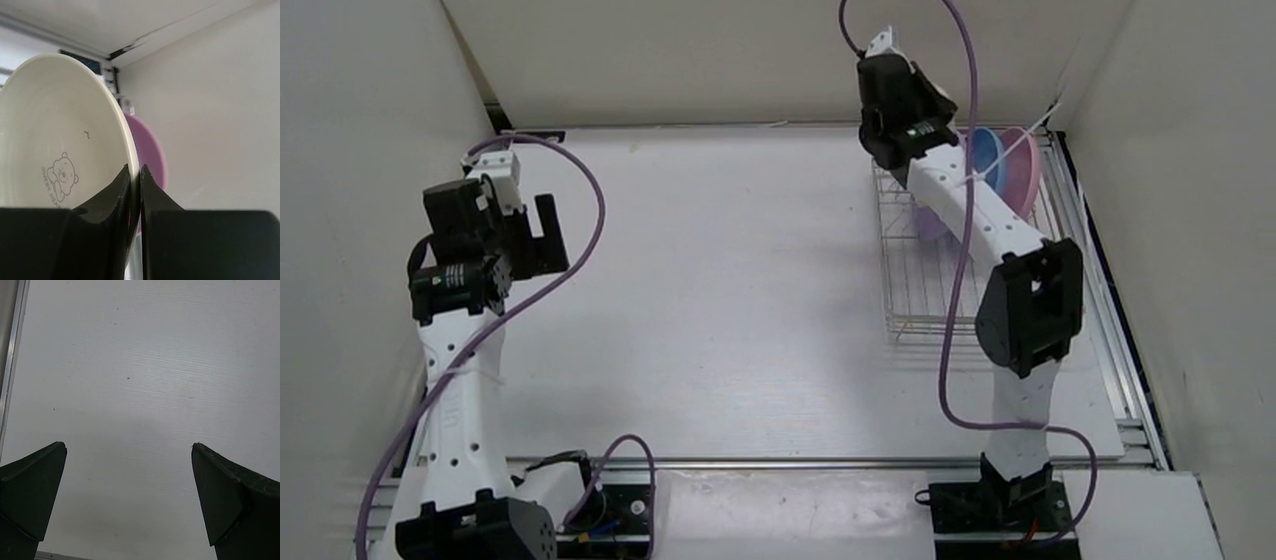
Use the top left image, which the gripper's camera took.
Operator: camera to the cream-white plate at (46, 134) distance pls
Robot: 20.4 cm.
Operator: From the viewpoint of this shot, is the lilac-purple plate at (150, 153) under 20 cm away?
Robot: No.
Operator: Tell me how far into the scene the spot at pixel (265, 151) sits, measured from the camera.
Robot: 41.9 cm.
